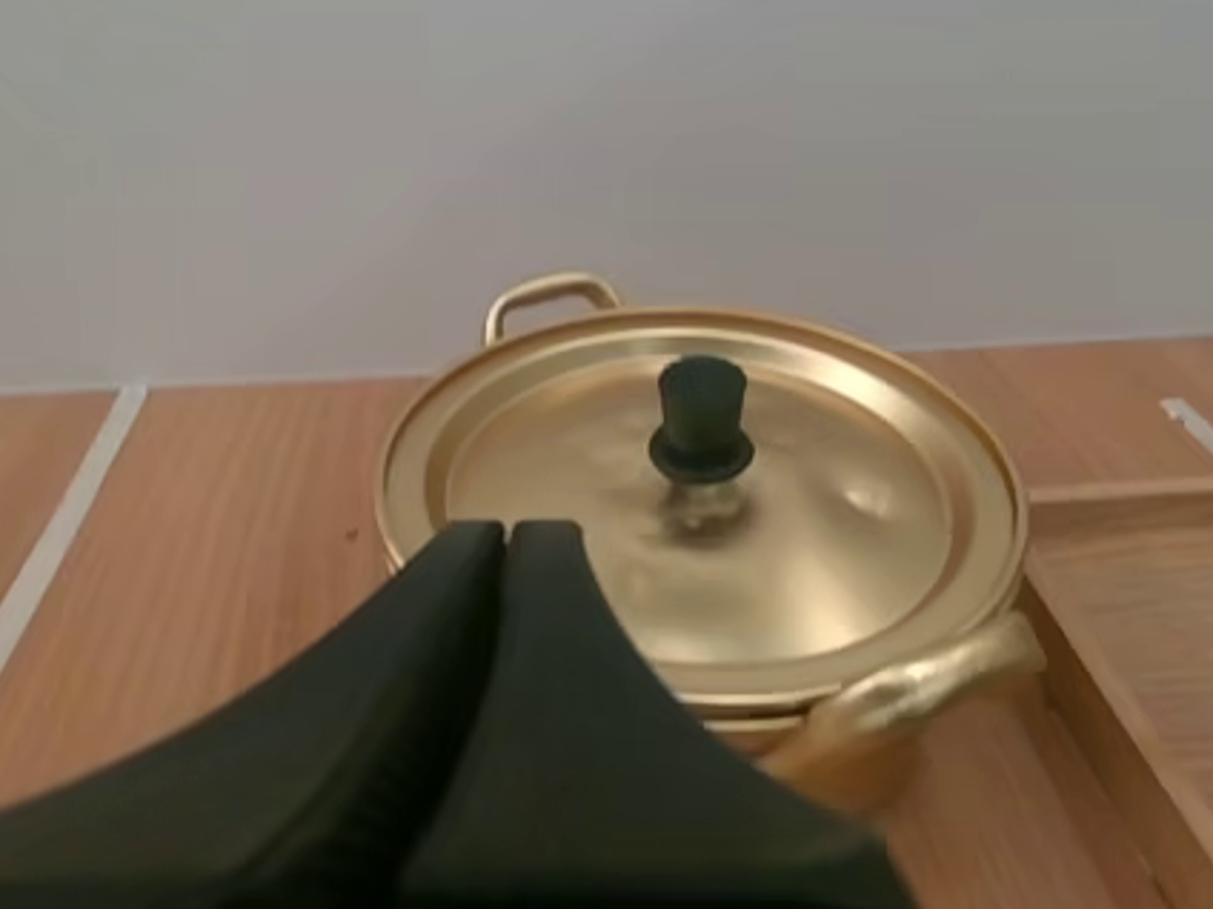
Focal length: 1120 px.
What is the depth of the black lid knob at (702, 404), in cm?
28.7
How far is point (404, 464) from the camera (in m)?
0.300
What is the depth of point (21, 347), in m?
0.477
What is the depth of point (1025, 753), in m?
0.307
